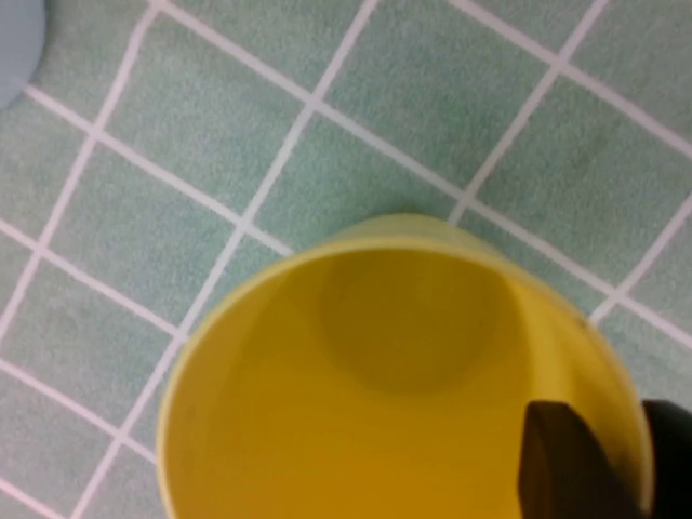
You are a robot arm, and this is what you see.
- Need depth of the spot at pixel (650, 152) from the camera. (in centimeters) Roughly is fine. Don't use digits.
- eighteen centimetres
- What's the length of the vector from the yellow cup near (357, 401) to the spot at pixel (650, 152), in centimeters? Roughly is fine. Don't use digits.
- eleven centimetres
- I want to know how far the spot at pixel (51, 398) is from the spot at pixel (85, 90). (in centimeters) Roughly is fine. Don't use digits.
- ten centimetres
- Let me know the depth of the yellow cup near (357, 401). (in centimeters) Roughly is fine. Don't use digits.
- nineteen centimetres
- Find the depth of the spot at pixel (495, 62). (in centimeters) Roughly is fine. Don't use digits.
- eighteen centimetres
